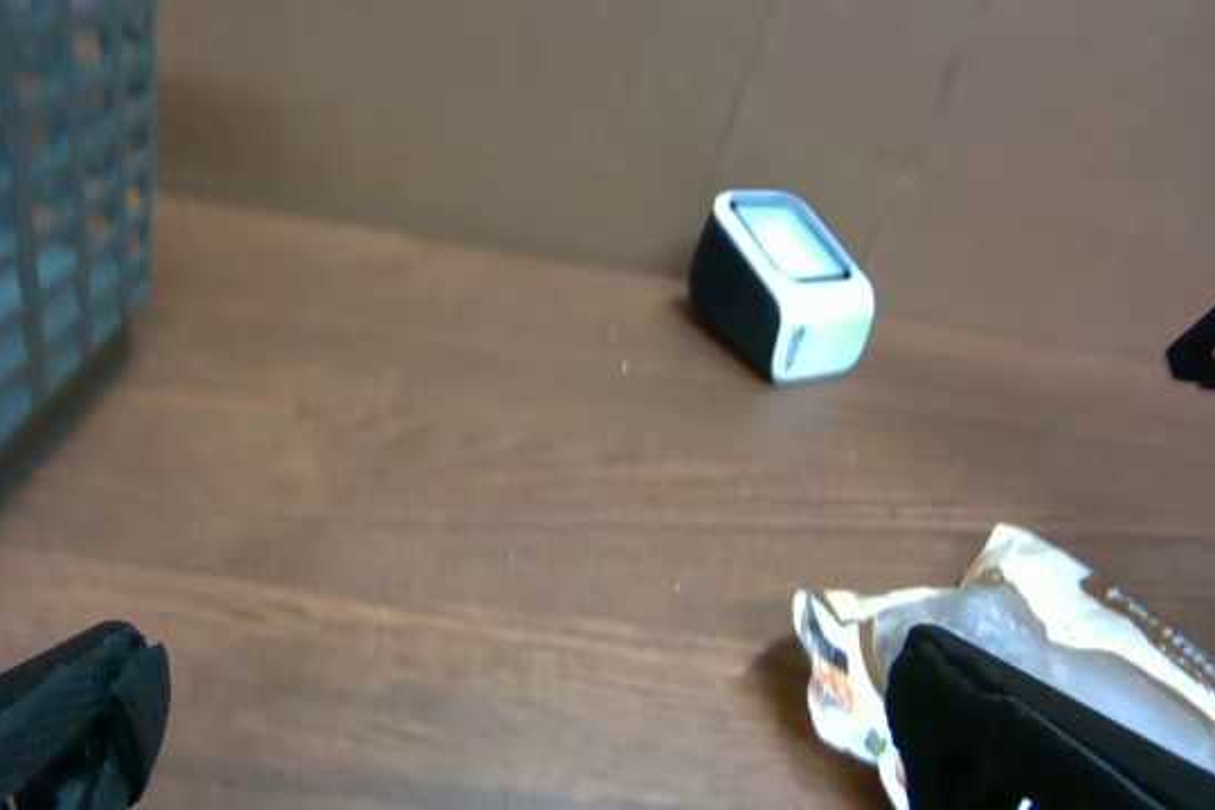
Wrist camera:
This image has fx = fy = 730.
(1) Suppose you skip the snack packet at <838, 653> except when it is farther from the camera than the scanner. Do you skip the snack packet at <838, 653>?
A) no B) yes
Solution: B
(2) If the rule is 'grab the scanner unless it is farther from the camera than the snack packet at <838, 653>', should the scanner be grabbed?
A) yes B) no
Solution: B
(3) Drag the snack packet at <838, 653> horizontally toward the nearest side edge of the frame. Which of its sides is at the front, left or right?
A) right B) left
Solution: A
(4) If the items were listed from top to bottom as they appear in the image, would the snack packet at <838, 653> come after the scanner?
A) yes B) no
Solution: A
